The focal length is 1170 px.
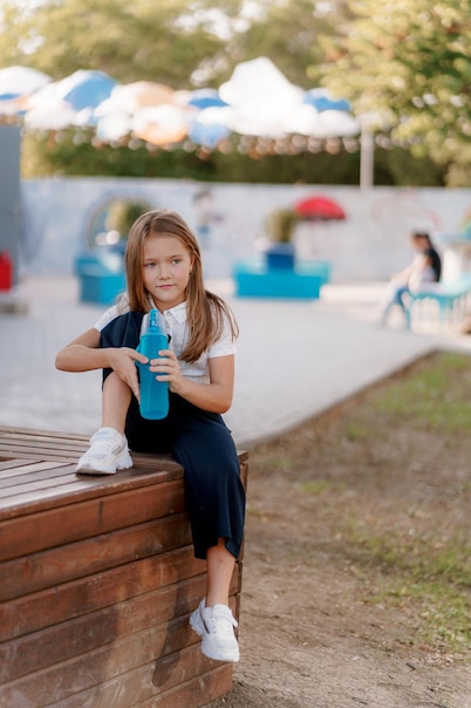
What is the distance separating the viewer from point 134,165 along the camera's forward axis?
34649 mm

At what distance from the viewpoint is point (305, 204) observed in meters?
27.9

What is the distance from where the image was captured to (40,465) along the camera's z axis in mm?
3217

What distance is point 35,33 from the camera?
44.4 feet

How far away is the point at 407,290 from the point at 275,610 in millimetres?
11233

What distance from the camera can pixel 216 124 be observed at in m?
23.5

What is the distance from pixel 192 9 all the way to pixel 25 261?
13.5 meters

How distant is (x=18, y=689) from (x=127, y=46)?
34004mm

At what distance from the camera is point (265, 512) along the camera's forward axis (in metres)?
6.13

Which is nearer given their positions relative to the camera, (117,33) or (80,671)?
(80,671)

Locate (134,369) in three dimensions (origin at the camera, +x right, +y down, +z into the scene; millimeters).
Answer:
(-280, 44, 3238)

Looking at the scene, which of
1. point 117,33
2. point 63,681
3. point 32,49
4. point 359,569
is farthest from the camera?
point 117,33

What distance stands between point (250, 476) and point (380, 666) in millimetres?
3020

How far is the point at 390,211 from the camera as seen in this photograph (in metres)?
28.1

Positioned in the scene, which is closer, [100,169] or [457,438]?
[457,438]

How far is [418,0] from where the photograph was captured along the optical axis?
7.24 m

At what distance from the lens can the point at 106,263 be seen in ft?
62.5

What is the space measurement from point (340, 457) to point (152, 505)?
184 inches

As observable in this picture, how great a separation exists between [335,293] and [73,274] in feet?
22.9

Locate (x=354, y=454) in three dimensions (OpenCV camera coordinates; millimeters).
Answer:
(798, 672, 7876)

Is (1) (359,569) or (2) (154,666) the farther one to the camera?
(1) (359,569)

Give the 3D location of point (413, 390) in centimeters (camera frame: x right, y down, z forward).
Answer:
(158, 33, 1045)

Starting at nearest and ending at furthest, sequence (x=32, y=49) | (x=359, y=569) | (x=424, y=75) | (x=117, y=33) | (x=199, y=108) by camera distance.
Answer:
1. (x=359, y=569)
2. (x=424, y=75)
3. (x=32, y=49)
4. (x=199, y=108)
5. (x=117, y=33)
